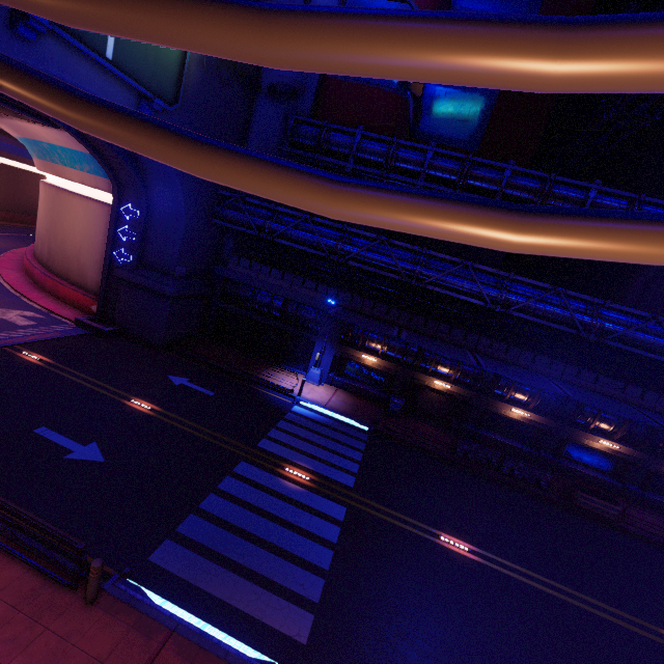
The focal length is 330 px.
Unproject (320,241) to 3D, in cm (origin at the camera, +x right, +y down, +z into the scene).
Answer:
(-75, -568, 2078)

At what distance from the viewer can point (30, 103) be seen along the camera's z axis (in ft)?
4.01

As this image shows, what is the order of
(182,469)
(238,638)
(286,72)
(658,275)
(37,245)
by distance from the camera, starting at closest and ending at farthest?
(238,638), (182,469), (286,72), (658,275), (37,245)

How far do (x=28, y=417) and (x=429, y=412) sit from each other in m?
21.0

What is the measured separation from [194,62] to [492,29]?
73.7 ft

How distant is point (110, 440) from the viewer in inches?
490

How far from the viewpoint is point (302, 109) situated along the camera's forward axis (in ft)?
79.2

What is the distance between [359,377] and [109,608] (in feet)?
59.7

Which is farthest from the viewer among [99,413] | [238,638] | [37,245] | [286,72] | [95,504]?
[37,245]

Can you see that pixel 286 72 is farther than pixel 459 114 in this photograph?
No

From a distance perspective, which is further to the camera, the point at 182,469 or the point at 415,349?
the point at 415,349

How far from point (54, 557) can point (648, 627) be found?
18.4m

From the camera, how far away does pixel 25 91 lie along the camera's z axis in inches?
46.9

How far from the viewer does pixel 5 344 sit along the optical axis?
16.5m

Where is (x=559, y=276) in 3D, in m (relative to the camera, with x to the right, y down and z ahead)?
(25.72, -6.27, 37.50)

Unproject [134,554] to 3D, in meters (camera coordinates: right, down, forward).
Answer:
(-5.20, 5.86, 8.74)

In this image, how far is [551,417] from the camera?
21.0m

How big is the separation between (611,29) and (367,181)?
1.89 feet

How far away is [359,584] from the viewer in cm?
981

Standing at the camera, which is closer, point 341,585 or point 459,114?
point 341,585

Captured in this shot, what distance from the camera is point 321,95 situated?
81.5 feet

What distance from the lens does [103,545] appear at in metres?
8.73

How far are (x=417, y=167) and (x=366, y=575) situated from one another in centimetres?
2275
